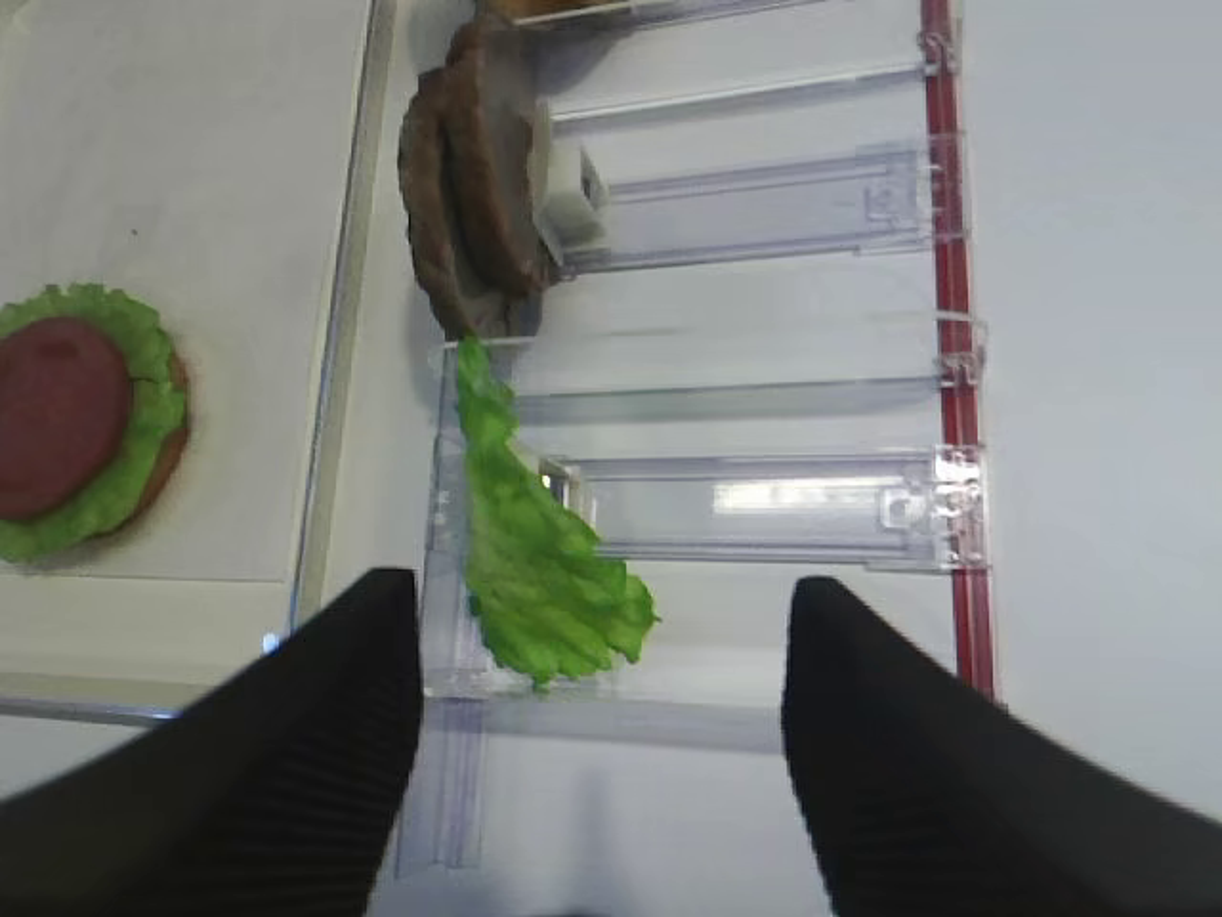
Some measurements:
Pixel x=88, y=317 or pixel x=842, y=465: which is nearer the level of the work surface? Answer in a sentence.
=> The one that's lower is pixel x=842, y=465.
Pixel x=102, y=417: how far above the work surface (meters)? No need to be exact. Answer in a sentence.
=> Pixel x=102, y=417 is 0.03 m above the work surface.
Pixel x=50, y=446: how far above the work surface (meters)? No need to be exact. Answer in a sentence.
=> Relative to the work surface, the height of pixel x=50, y=446 is 0.03 m.
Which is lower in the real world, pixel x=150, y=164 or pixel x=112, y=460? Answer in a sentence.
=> Of pixel x=150, y=164 and pixel x=112, y=460, pixel x=150, y=164 is lower.
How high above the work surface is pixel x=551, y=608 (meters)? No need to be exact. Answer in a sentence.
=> Pixel x=551, y=608 is 0.04 m above the work surface.
